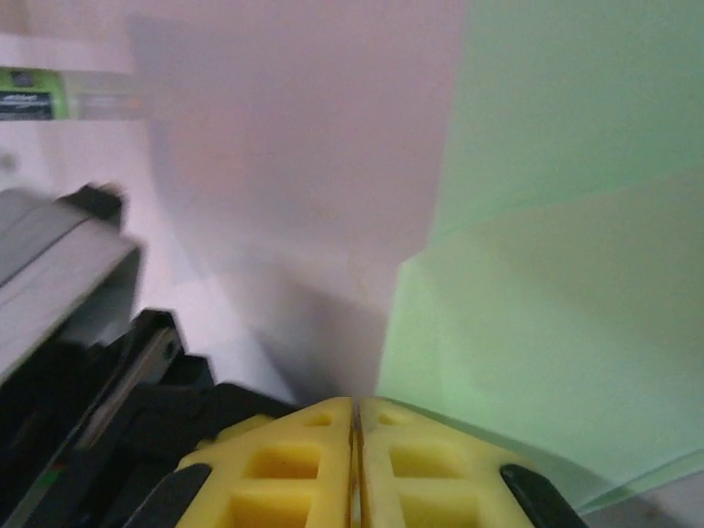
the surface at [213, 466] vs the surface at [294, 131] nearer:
The surface at [213, 466].
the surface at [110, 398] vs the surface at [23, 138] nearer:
The surface at [110, 398].
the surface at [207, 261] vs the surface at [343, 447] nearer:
The surface at [343, 447].
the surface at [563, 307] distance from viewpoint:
0.074 metres.
